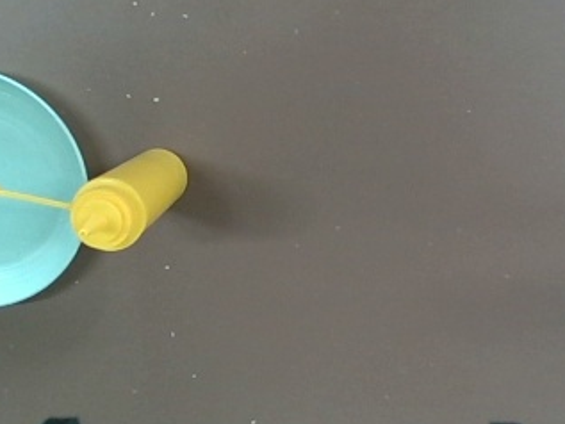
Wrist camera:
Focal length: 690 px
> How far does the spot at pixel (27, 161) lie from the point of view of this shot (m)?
It's roughly 0.581 m from the lens.
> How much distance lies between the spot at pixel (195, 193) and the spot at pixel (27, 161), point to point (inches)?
The distance is about 5.5 in.
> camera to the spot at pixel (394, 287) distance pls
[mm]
Somewhere near 585 mm.
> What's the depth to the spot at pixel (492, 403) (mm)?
Roughly 602 mm from the viewpoint.
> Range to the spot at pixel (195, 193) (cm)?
58.1 cm from the camera.
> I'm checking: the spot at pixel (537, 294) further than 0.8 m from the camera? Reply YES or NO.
NO.
